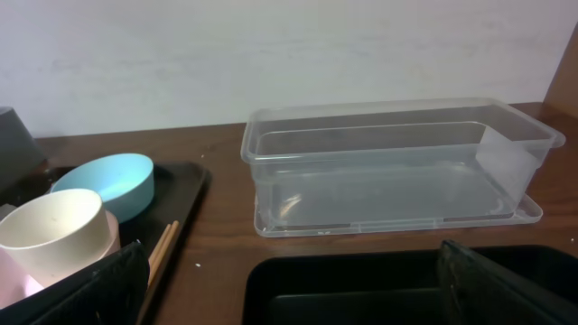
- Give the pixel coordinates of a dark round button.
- This photo doesn't show any dark round button.
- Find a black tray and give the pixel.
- (361, 289)
